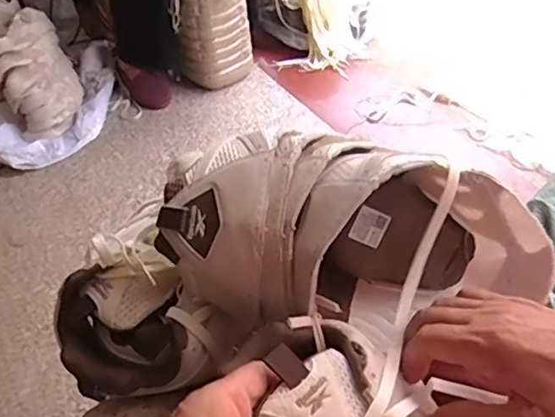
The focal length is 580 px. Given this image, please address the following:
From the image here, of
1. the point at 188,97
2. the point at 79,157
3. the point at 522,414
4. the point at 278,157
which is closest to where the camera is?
the point at 522,414

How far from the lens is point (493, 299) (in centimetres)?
36.7

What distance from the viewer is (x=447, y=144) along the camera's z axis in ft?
4.433

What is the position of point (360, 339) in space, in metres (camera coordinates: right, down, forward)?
(0.052, 0.082, 0.359)

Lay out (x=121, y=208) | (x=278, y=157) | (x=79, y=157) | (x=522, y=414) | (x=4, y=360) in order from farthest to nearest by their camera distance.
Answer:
(x=79, y=157) → (x=121, y=208) → (x=4, y=360) → (x=278, y=157) → (x=522, y=414)

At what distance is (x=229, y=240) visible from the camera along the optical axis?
0.372m

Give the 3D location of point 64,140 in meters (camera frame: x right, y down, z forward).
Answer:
(-0.532, -0.169, 1.445)

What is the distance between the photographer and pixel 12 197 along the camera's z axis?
1.327 meters

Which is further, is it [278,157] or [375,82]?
[375,82]

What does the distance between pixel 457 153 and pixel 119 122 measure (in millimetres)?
844

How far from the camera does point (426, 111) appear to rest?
1.431 metres

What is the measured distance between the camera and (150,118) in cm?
149.1

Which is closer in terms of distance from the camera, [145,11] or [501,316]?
[501,316]

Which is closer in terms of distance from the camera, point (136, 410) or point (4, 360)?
point (136, 410)

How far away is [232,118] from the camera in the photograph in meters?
1.451

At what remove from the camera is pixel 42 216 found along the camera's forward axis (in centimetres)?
126.3

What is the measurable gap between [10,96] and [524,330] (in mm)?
1441

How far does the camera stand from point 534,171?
1.244 meters

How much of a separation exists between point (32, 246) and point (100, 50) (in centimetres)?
67.6

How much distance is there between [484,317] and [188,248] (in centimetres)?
19.1

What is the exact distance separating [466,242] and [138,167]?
104.2 centimetres

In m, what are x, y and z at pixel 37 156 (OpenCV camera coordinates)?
(-0.579, -0.126, 1.397)

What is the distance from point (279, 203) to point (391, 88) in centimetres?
118.8
